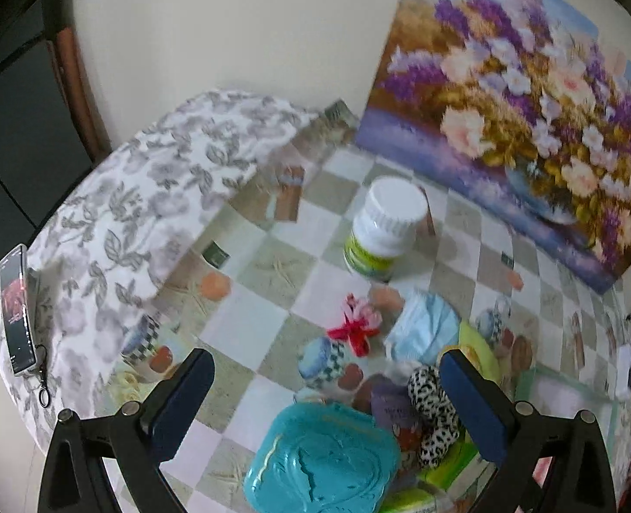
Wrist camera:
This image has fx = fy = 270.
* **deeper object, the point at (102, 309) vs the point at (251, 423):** point at (102, 309)
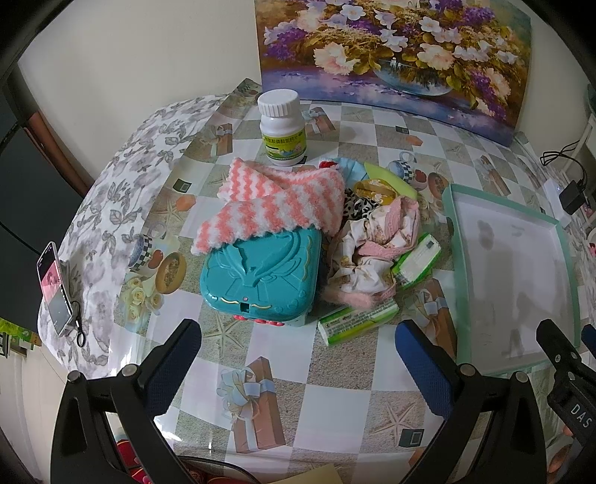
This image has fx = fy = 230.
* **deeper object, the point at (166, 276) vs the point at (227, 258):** point at (166, 276)
